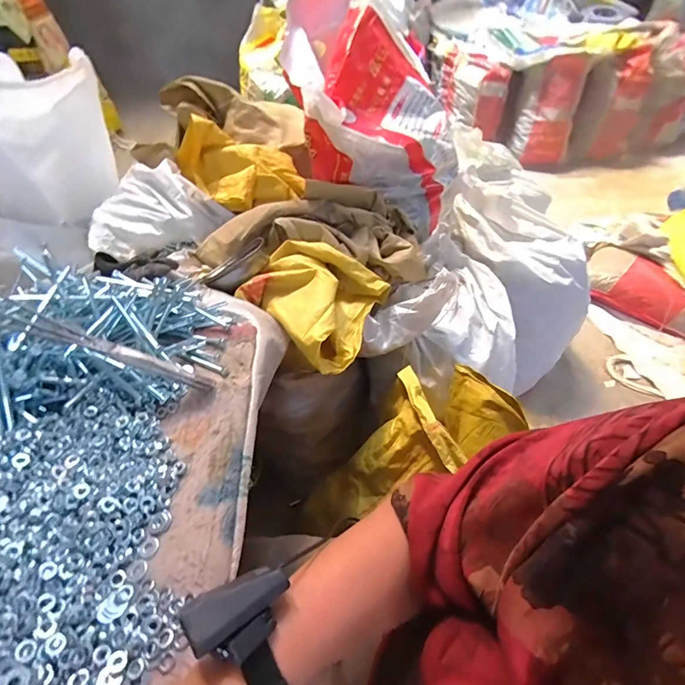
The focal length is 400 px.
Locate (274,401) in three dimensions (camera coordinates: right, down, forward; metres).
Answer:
(-0.135, 0.116, 0.779)

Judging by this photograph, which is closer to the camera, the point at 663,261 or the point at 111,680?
the point at 111,680

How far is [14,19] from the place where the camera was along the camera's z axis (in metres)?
1.76

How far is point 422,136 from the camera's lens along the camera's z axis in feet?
2.63

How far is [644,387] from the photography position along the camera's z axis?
48.08 inches

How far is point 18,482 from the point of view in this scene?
1.267ft

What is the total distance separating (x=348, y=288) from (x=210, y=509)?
1.481 ft

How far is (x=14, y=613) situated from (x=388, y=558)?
0.990 feet

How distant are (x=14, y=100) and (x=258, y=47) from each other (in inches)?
59.92

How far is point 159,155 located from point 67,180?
0.32 metres

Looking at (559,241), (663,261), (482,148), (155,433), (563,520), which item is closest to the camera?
(563,520)

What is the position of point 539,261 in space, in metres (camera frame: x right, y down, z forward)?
(0.502, -0.206, 1.008)

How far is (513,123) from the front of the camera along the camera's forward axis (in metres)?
2.22

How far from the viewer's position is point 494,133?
224.6 centimetres

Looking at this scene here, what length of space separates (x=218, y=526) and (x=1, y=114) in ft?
3.44

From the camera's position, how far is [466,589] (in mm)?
255

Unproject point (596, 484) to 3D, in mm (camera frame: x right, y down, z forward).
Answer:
(117, 65, 183)

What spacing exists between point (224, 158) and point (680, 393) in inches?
57.03

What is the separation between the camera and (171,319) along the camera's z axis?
0.57 meters

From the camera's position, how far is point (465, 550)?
0.861 feet

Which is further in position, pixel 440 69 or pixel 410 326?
pixel 440 69

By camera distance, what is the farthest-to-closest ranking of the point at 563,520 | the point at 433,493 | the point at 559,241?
the point at 559,241 > the point at 433,493 > the point at 563,520

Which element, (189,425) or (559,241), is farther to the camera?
(559,241)
